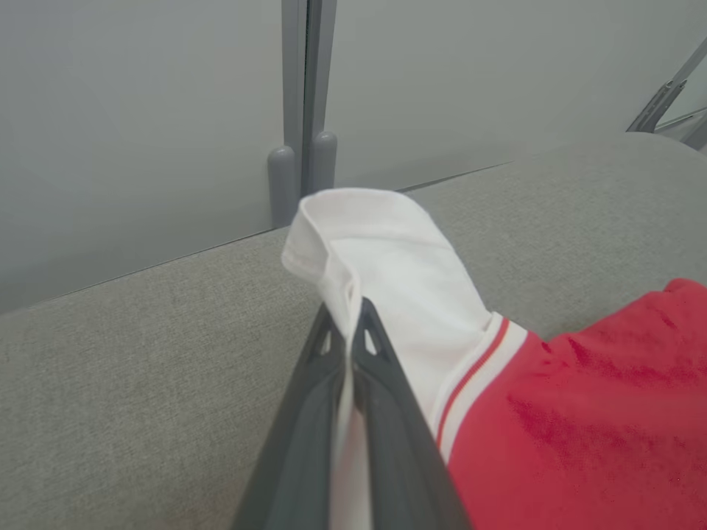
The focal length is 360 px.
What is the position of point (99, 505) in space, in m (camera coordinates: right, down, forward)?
(-0.113, 0.107, 0.160)

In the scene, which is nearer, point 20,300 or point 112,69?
point 112,69

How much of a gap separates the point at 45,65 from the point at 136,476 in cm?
34.5

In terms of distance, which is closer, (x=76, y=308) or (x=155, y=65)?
(x=76, y=308)

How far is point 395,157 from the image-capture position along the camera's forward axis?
653 mm

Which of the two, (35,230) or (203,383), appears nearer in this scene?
(203,383)

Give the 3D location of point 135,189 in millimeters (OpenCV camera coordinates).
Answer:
(-265, -92, 441)

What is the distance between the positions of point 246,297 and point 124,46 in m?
0.272

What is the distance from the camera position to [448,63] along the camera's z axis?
0.535m

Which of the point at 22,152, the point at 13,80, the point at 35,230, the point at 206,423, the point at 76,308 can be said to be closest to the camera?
the point at 206,423

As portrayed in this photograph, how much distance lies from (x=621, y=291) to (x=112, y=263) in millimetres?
592

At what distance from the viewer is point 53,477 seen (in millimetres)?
165

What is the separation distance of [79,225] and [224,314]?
1.110 feet

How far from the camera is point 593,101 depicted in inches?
31.76

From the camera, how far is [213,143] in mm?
446

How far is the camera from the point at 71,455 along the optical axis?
0.172 meters

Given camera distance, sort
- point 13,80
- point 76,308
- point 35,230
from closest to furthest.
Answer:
point 76,308 → point 13,80 → point 35,230

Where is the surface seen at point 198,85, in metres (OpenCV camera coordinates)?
(-0.165, -0.191, 0.381)

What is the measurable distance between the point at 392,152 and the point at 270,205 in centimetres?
23.2

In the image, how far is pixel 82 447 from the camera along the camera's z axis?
0.571ft

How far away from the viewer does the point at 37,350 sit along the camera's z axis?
0.676ft

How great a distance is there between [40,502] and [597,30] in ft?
2.962

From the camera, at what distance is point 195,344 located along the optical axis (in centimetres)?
21.6
